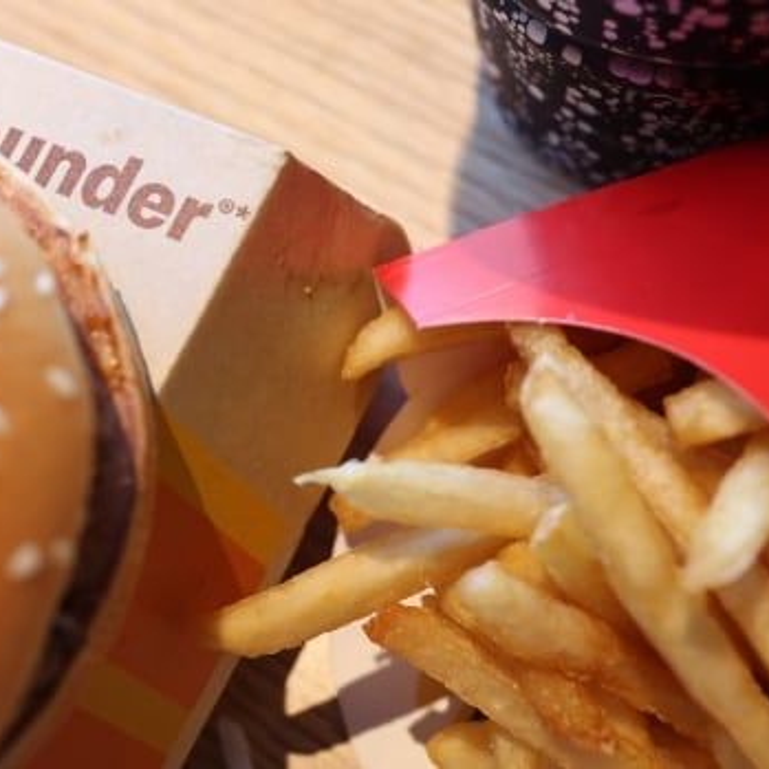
Of the spot at (492, 250) and the spot at (309, 67), the more remote from the camera is the spot at (309, 67).
Looking at the spot at (148, 247) and the spot at (426, 7), the one further back is the spot at (426, 7).
The distance from the camera to the red fry carton seen at (715, 294) is 0.400 m.
Going straight from the spot at (148, 247) to the french fry seen at (347, 589) covers 0.074 m.
